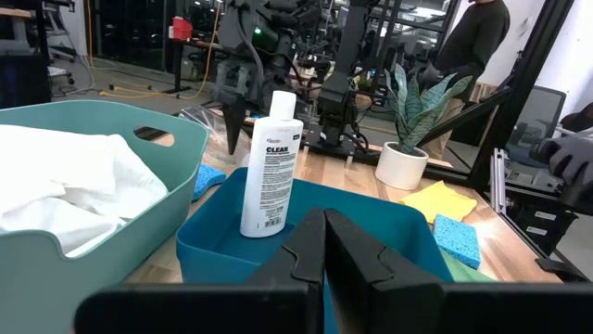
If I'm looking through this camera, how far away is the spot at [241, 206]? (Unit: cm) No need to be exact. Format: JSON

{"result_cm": 43}

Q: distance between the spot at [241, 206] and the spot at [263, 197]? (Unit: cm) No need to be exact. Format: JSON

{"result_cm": 8}

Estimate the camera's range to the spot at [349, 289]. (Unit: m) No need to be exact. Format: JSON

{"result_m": 0.07}

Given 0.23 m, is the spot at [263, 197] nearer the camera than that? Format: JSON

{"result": false}

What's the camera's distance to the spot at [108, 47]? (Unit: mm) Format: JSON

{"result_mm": 4428}

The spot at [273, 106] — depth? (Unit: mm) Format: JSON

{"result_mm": 338}

